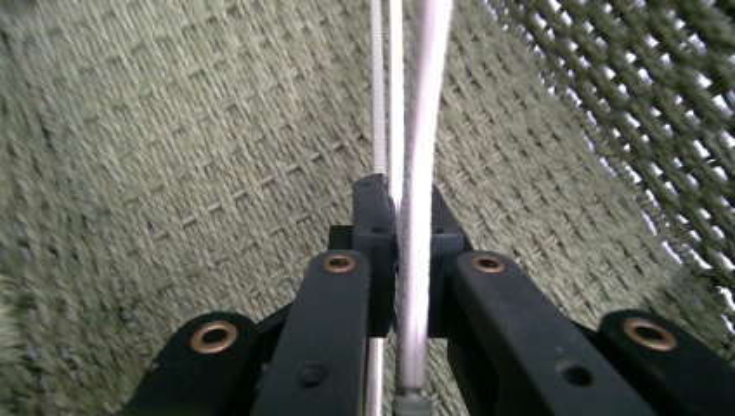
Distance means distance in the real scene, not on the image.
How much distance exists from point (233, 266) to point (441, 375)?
0.111 m

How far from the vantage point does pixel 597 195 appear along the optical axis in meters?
0.203

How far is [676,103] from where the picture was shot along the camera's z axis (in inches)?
6.56

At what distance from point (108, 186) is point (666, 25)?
0.851ft

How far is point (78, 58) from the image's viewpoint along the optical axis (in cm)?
19.3

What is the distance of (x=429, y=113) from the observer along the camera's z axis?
0.067m

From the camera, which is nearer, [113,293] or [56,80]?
[113,293]

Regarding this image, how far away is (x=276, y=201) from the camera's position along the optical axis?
0.185 meters

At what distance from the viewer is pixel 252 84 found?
19.9 cm

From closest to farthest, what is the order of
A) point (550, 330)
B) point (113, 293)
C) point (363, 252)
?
1. point (550, 330)
2. point (363, 252)
3. point (113, 293)

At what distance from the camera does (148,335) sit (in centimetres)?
16.7

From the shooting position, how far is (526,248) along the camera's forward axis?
193 mm

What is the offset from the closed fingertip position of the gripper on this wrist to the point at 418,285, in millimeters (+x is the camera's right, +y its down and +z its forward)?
(0, 7, -41)

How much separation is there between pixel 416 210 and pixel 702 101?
0.164 m

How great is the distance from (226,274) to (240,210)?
1.23 inches

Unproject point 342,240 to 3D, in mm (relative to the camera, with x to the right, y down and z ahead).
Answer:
(-6, 8, 96)

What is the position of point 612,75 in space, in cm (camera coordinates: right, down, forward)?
(12.2, -6.6, 18.5)

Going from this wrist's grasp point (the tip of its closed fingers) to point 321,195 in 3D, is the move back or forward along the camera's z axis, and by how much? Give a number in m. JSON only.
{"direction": "forward", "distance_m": 0.075}

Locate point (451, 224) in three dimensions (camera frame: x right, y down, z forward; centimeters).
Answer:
(2.0, 0.4, 9.0)

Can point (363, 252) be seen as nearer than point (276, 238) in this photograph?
Yes

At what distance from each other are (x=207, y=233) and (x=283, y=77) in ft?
0.298

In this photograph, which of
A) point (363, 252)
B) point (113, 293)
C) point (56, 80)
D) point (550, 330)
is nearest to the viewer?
point (550, 330)

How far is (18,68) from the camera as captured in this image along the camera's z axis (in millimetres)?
190

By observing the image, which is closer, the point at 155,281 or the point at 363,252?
the point at 363,252

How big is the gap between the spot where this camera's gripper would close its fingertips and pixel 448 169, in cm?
9.4

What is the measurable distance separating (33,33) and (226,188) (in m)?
0.132

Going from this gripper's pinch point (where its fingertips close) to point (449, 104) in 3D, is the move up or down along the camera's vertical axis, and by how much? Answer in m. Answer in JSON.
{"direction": "up", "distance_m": 0.064}
